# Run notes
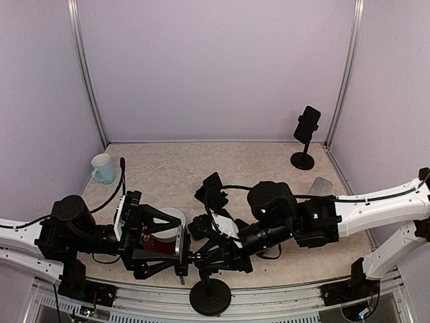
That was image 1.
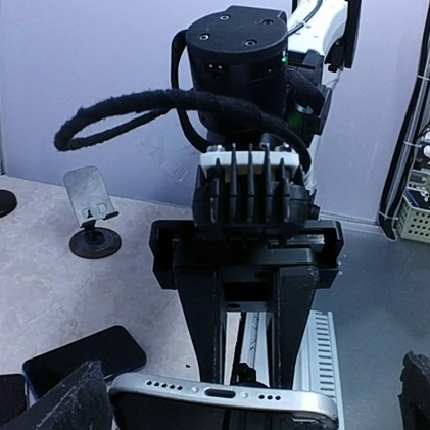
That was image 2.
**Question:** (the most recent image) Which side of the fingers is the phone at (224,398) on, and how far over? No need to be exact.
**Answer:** Probably 1 centimetre left.

